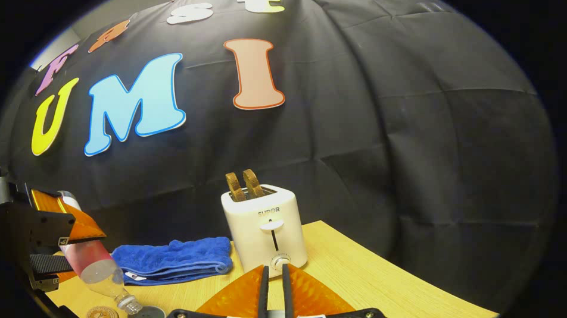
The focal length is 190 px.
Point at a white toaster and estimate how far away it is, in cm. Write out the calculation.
Position in the image: (262, 217)
Edge pixels: (232, 238), (301, 223)
Span in pixels = sqrt((301 - 232)^2 + (238 - 223)^2) = 71 px
True span ≈ 10.8 cm
Depth = focal length * true span / span in pixels = 190 * 10.8 / 71 = 28.9 cm
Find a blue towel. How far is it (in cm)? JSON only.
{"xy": [180, 262], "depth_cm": 31.7}
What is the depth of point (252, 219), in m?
0.261
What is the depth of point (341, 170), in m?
0.491
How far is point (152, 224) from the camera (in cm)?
41.8
